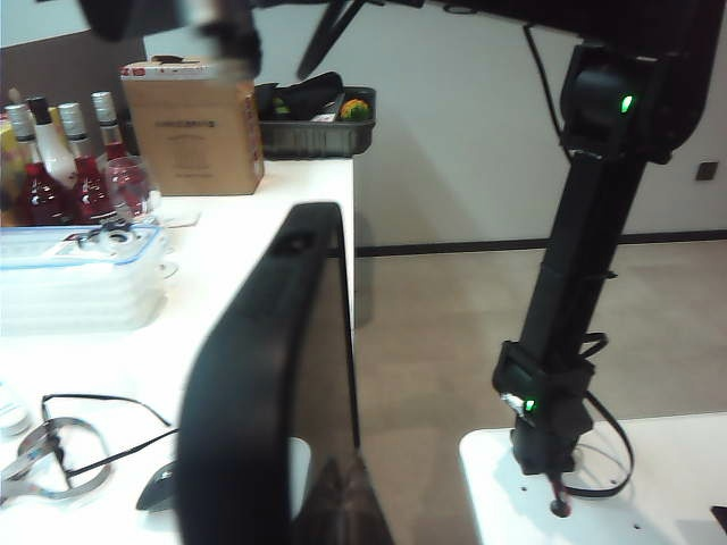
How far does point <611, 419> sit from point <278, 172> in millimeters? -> ~1087 mm
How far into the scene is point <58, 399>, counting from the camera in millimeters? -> ~645 mm
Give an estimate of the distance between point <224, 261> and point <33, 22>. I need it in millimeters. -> ~1662 mm
